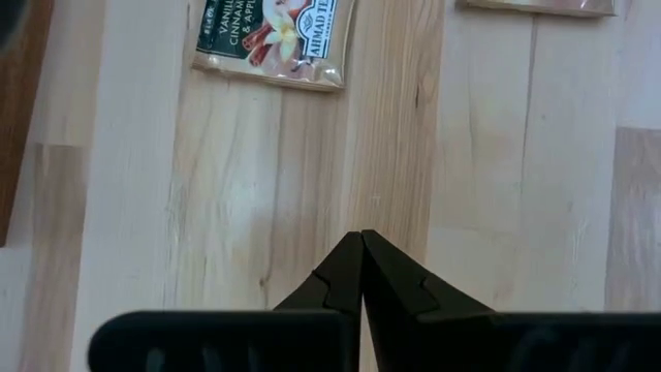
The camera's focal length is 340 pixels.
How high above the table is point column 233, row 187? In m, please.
0.000 meters
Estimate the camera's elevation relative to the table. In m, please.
0.167 meters
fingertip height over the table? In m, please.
0.056 meters
